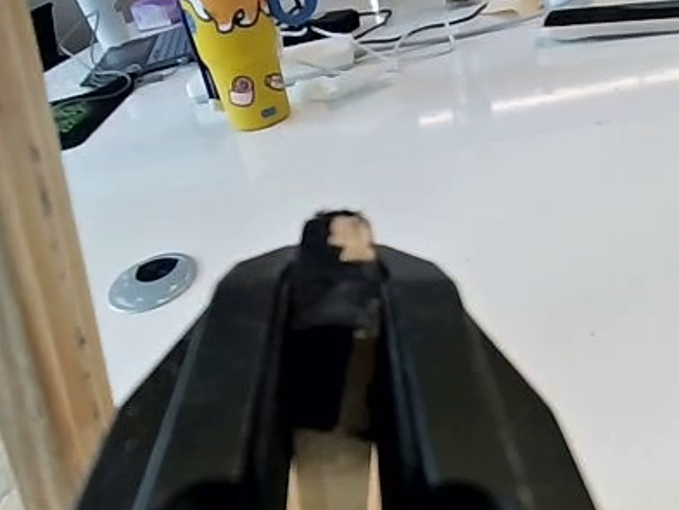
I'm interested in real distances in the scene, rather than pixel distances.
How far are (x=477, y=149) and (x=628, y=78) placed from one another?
0.153m

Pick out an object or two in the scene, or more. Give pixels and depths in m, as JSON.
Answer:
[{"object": "short wooden crossbar", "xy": [337, 239], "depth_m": 0.085}]

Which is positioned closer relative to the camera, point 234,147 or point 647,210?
point 647,210

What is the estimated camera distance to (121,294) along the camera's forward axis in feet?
0.999

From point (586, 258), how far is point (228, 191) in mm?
249

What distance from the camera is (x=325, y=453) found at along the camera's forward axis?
78 millimetres

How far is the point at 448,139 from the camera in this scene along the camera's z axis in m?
0.399

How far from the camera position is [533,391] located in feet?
0.213

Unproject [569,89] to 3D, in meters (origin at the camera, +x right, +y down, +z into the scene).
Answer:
(0.185, -0.135, 0.431)

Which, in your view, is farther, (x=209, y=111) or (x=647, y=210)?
(x=209, y=111)

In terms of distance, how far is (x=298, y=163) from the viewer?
0.413 metres

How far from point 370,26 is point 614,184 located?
1.687ft

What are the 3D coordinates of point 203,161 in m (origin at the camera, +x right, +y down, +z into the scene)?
(-0.120, -0.082, 0.453)

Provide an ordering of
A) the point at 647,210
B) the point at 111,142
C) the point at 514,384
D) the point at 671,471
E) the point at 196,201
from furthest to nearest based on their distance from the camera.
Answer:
the point at 111,142 → the point at 196,201 → the point at 647,210 → the point at 671,471 → the point at 514,384

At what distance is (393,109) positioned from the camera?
0.468m

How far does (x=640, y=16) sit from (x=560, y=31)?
0.071 metres

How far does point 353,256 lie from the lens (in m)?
0.081

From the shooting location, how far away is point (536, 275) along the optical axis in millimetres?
260
